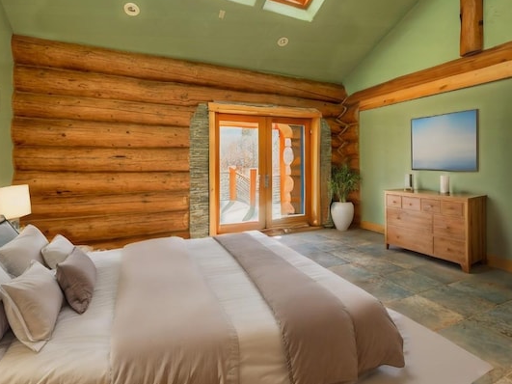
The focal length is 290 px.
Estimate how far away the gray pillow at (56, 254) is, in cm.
213.5
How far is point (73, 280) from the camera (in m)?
1.720
